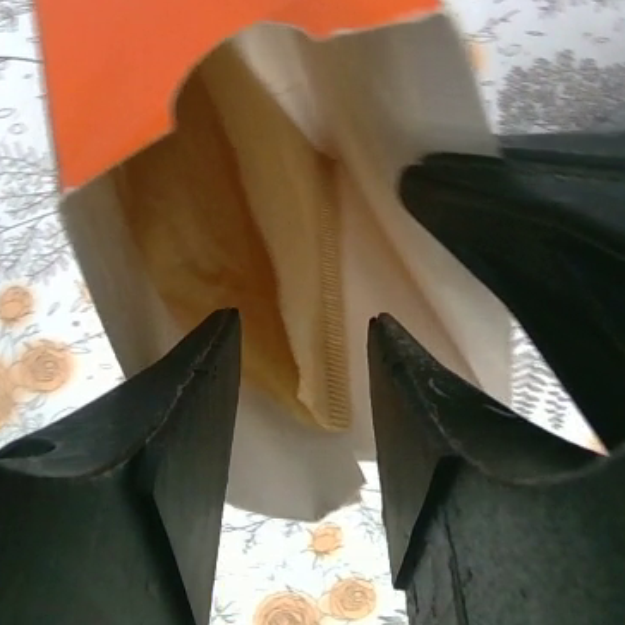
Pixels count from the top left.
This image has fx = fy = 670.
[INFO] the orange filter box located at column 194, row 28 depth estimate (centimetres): 9.5
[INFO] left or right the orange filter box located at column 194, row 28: left
